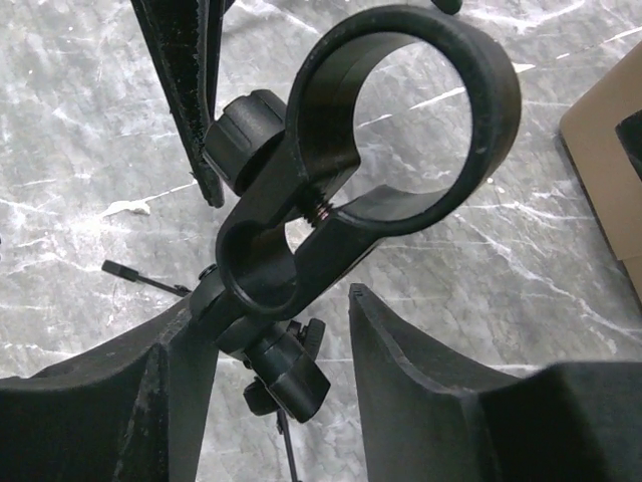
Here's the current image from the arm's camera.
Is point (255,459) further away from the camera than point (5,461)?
yes

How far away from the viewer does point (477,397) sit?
Relative to the camera, point (477,397) sits at a depth of 0.043 meters.

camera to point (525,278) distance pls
In this image, the depth of point (525,278) is roughly 0.294 meters.

